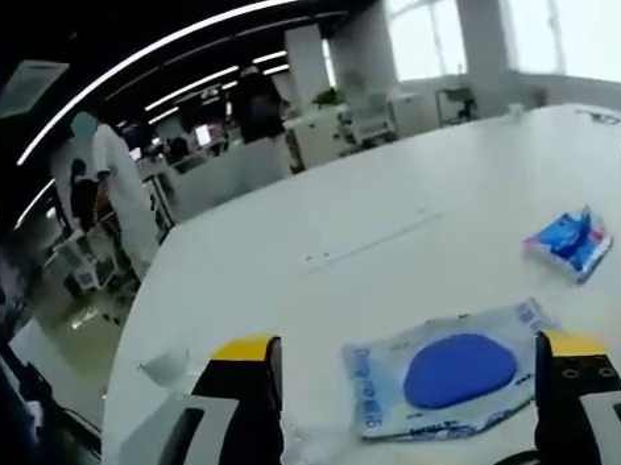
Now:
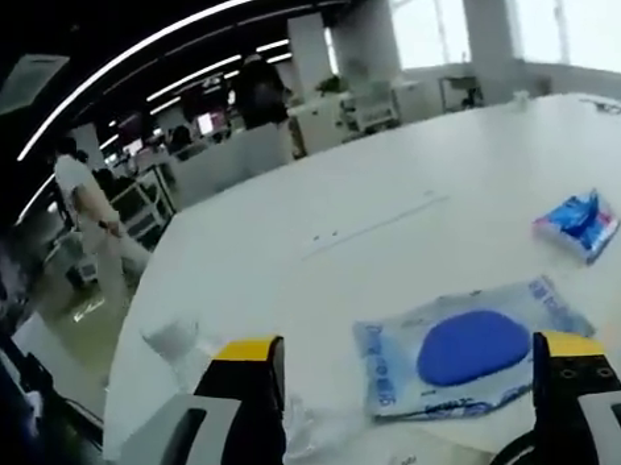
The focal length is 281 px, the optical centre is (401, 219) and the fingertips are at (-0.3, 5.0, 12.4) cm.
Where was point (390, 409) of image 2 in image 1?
[376, 430]
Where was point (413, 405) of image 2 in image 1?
[398, 427]
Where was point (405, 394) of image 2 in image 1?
[391, 416]
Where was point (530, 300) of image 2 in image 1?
[517, 324]
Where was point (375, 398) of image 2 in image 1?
[361, 419]
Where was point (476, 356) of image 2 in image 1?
[462, 379]
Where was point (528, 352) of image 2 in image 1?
[516, 372]
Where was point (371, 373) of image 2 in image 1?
[359, 395]
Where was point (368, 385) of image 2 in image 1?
[355, 406]
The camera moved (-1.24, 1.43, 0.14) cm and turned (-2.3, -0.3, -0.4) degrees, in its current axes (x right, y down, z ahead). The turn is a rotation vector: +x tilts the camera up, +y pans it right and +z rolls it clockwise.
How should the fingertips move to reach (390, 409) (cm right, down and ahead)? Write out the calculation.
In image 1: (376, 430)
Lens distortion: too large to triangulate
Depth by eye ≈ 19.8 cm
Right of the camera ≈ -0.9 cm
Down from the camera ≈ 16.0 cm
From the fingertips = (right, down, depth) - fingertips = (-0.9, 16.0, 19.8) - (-0.3, 5.0, 12.4) = (-0.6, 11.0, 7.4) cm
Would closing now pinch that exact spot? no
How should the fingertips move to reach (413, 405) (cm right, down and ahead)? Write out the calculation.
In image 1: (398, 427)
Lens distortion: too large to triangulate
Depth by eye ≈ 20.2 cm
Right of the camera ≈ 1.0 cm
Down from the camera ≈ 15.9 cm
From the fingertips = (right, down, depth) - fingertips = (1.0, 15.9, 20.2) - (-0.3, 5.0, 12.4) = (1.3, 10.9, 7.8) cm
Would closing now pinch that exact spot? no
